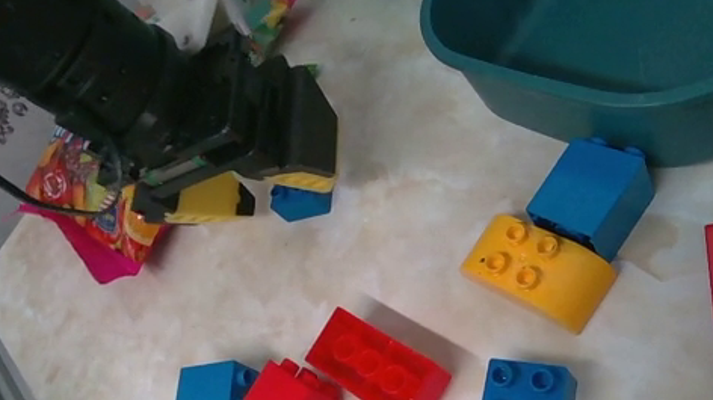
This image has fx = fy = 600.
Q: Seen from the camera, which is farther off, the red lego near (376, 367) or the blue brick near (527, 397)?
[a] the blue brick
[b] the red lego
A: [b] the red lego
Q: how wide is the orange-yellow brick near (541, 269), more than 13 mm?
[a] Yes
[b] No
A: [a] Yes
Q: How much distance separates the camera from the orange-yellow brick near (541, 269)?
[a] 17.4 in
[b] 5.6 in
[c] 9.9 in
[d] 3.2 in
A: [c] 9.9 in
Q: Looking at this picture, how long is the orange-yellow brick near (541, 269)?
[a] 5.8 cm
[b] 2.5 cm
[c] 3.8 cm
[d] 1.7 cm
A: [a] 5.8 cm
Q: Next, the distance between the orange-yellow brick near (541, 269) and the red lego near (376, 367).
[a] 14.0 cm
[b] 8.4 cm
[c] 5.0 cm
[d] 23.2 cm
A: [b] 8.4 cm
